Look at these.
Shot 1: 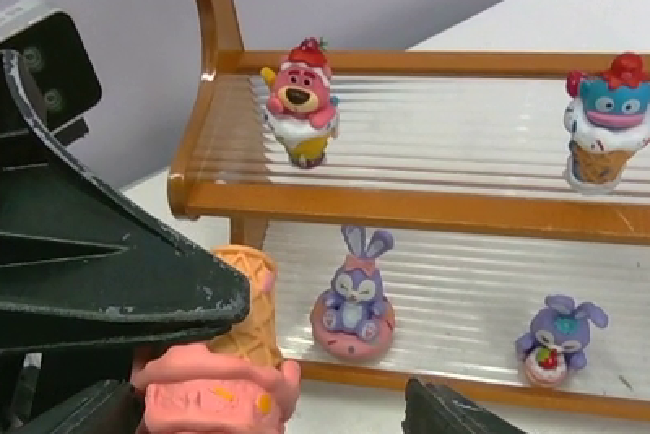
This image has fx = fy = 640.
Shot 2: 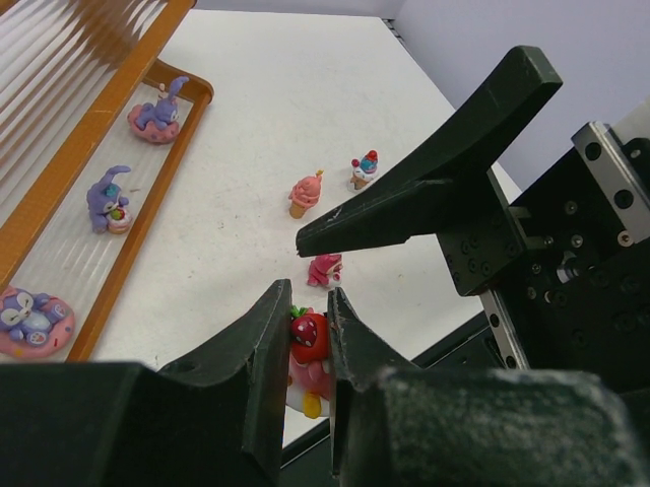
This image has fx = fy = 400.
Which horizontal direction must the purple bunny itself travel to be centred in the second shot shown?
Right
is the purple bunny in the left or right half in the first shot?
Right
